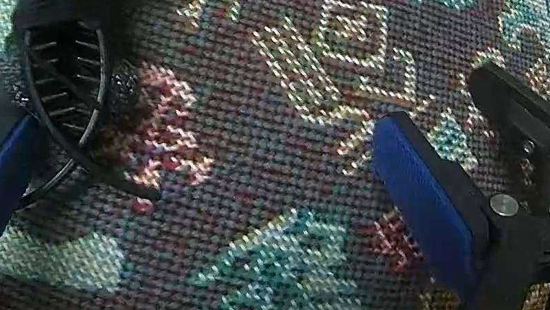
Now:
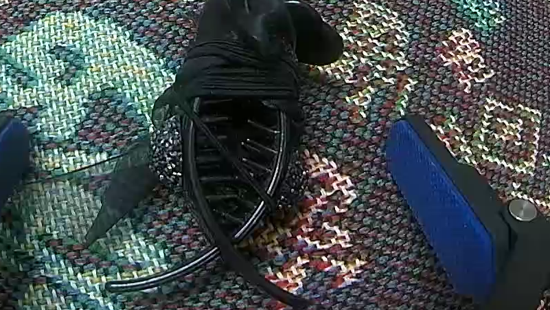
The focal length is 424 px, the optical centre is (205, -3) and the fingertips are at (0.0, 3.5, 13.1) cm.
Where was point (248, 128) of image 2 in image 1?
[76, 48]
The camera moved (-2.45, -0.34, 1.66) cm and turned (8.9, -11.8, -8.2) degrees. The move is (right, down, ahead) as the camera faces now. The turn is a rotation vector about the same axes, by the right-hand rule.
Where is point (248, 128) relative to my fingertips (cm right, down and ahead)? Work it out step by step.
In image 1: (76, 48)
Lens distortion: small
With the camera's turn undone = (76, 48) rotated by (-8.9, 11.8, 8.2) degrees = (154, 100)
Disparity in x = 154 − 248 = -94 px
Pixels from centre = 154 − 205 = -51 px
Depth = (focal length × move right − pixels from centre × move ahead) / disparity = (424 × (-2.45) − (-51) × 1.66) / (-94) = (-1038.8 − (-84.66)) / (-94) = -954.14 / (-94) = 10.2 cm
Right of the camera ≈ 1.1 cm
Down from the camera ≈ 3.3 cm
Offset = (right, down, depth) − fingertips = (1.1, 3.3, 10.2) − (0.0, 3.5, 13.1) = (1.1, -0.2, -2.9) cm
Between the fingers? maybe
